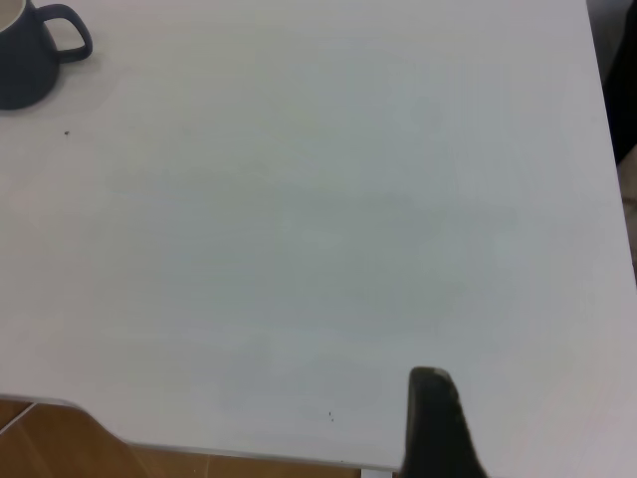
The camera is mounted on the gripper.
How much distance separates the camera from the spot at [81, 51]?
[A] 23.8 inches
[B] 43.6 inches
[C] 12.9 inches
[A] 23.8 inches

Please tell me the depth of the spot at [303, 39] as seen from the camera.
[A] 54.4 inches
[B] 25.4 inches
[B] 25.4 inches

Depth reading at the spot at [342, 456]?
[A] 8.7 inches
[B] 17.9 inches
[B] 17.9 inches

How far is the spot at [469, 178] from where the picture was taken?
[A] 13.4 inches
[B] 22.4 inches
[B] 22.4 inches

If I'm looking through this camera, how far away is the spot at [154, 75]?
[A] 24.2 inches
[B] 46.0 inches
[A] 24.2 inches

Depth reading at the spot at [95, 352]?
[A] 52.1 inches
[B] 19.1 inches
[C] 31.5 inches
[B] 19.1 inches

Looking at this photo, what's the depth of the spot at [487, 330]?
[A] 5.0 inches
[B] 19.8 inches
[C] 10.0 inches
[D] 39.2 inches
[B] 19.8 inches

